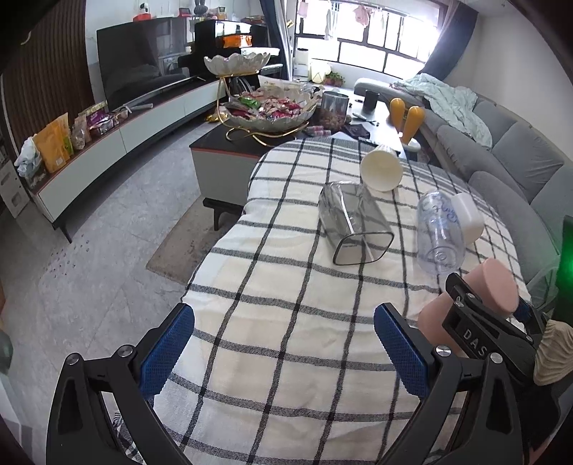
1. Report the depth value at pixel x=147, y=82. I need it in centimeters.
about 118.8 cm
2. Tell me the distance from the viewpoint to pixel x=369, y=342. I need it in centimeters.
about 19.4 cm
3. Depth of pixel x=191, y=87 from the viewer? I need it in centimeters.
about 150.1 cm
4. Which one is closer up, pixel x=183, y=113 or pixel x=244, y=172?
pixel x=244, y=172
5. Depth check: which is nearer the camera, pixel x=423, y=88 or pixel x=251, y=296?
pixel x=251, y=296
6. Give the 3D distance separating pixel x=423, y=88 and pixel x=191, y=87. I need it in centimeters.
about 238.6 cm
